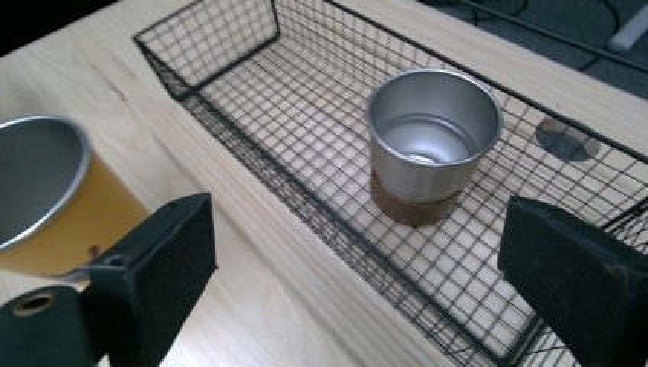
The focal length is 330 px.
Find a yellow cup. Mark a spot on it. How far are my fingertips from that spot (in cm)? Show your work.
Where the fingertips would meet: at (349, 202), depth ≈ 11.2 cm
Yellow cup: at (71, 210), depth ≈ 16.0 cm
Ahead = object depth − fingertip depth = 16.0 − 11.2 = 4.8 cm
Right of the fingertips ≈ -13.2 cm
Down from the fingertips ≈ 0.7 cm
Distance = √(ahead² + right² + down²) = √(4.8² + (-13.2)² + 0.7²) = 14.1 cm
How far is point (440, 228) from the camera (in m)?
0.250
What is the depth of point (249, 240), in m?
0.258
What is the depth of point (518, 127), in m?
0.293
